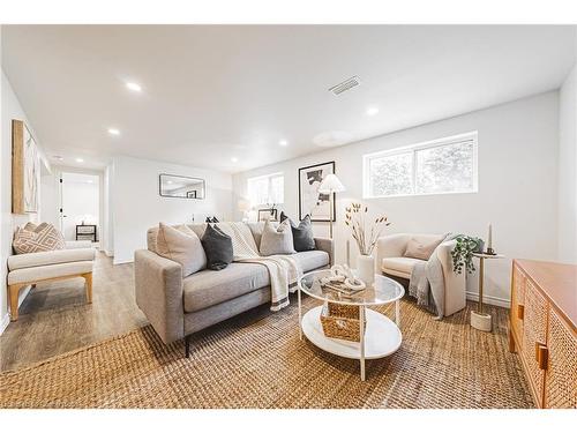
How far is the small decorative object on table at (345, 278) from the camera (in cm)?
161.0
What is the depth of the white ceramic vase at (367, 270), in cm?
163.0
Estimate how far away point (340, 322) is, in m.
1.434
